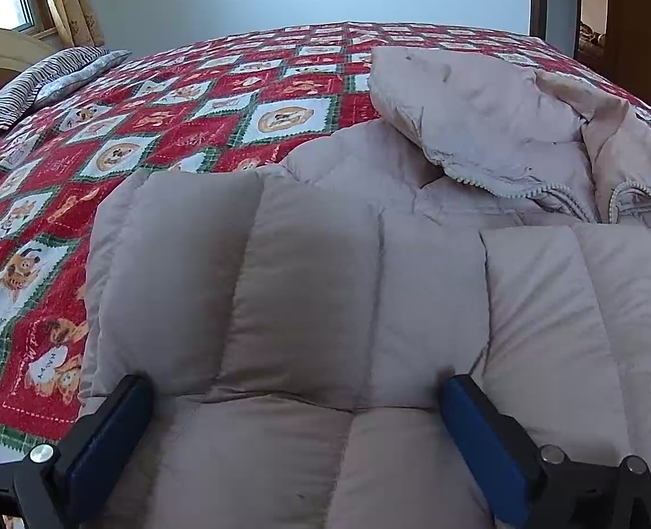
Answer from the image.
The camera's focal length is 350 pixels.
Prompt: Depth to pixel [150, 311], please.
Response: 9.9 centimeters

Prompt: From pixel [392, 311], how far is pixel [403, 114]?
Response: 9.9 centimeters

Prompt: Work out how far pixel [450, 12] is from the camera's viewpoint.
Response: 156.7 centimeters

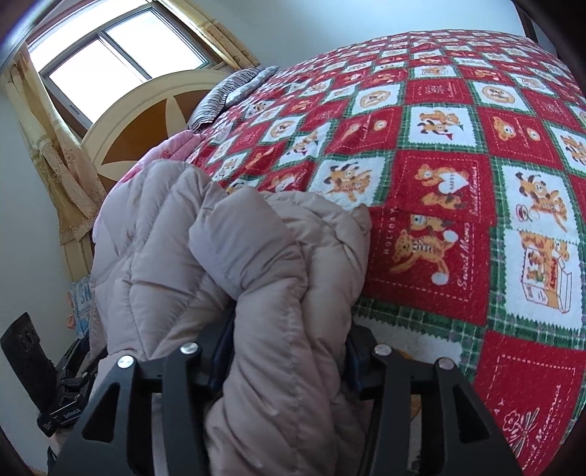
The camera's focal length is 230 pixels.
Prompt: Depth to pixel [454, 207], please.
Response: 12.7 centimeters

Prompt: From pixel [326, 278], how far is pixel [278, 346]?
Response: 3.6 centimeters

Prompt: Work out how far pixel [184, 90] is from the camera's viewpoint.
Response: 110.4 centimeters

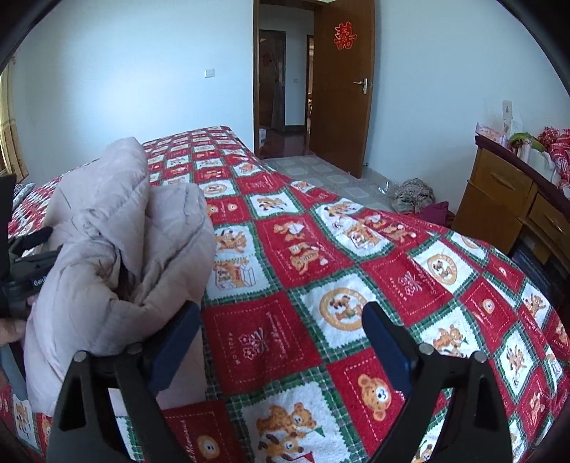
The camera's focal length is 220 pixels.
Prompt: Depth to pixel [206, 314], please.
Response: 22.0 centimeters

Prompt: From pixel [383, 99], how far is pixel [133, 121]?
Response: 234.4 centimeters

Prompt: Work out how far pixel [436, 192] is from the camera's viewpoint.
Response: 132.7 centimeters

